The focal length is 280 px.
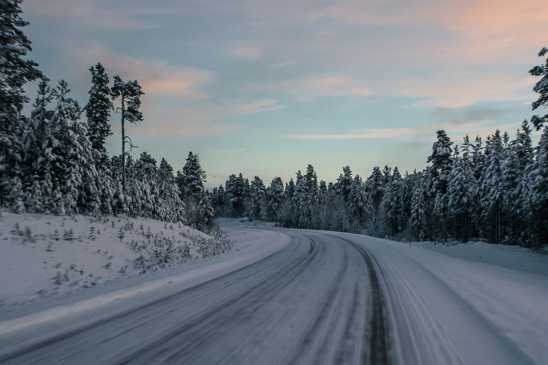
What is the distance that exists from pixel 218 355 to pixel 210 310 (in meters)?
1.77

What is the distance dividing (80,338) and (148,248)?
9336 millimetres

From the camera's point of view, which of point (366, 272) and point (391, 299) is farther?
point (366, 272)

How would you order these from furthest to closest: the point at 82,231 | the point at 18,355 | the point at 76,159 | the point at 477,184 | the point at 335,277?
the point at 477,184
the point at 76,159
the point at 82,231
the point at 335,277
the point at 18,355

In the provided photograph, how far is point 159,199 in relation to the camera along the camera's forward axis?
22.6m

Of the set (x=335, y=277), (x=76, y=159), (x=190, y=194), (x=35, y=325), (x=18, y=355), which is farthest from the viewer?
(x=190, y=194)

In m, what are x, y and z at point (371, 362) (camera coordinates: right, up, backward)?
(1.18, -2.17, -3.43)

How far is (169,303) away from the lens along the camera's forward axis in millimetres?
5633

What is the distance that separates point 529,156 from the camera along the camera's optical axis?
3048 cm

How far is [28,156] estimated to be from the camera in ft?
43.9

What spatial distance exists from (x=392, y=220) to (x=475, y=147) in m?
24.2

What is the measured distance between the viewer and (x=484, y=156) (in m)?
37.8

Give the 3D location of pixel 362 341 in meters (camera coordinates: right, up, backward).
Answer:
(1.24, -2.24, -3.98)

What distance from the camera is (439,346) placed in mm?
3871

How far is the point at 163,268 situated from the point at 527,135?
38.7 meters

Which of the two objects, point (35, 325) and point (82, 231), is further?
point (82, 231)

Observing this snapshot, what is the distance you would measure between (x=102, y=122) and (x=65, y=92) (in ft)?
34.8

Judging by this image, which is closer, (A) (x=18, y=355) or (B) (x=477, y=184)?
(A) (x=18, y=355)

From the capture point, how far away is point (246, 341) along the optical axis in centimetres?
390

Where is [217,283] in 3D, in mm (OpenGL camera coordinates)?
(-1478, -2640, -7449)

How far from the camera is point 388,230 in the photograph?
6156cm

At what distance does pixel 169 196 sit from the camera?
3023cm

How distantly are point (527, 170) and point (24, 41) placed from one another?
3046cm
